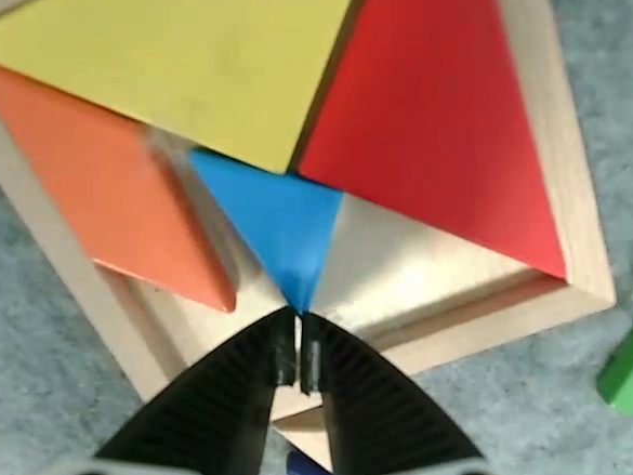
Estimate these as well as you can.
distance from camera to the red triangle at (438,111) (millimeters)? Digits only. 99
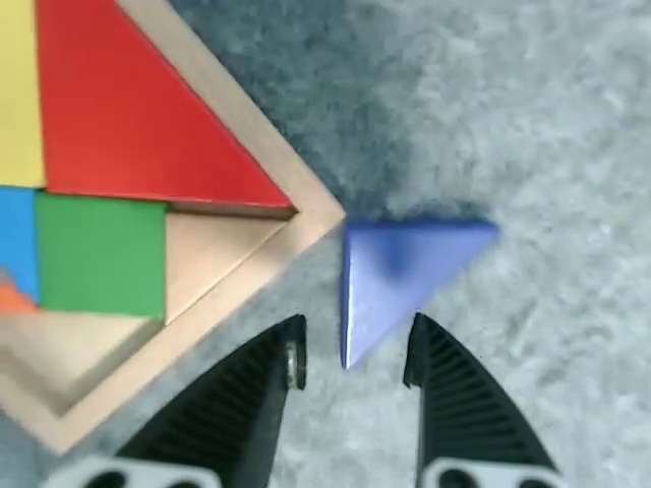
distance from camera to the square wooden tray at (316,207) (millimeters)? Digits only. 133
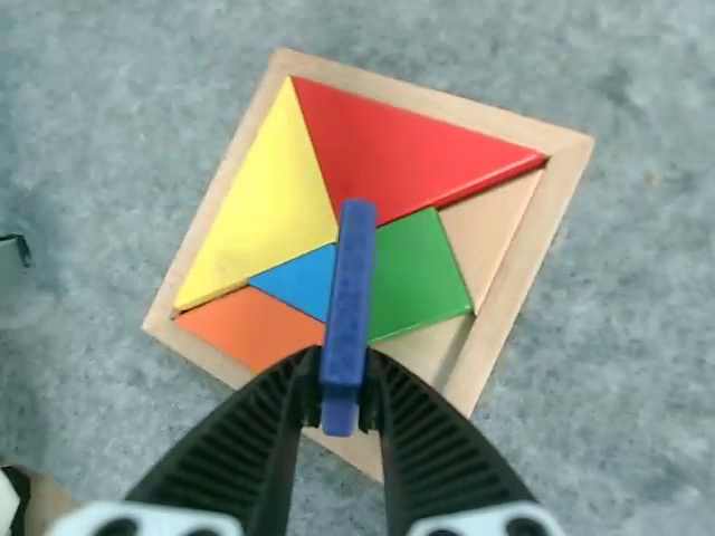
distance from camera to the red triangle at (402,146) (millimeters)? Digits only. 167
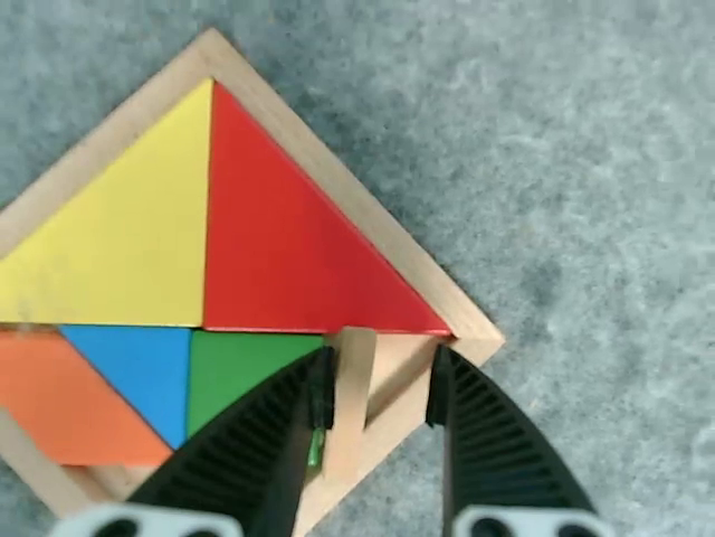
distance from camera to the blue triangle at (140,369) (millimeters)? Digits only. 135
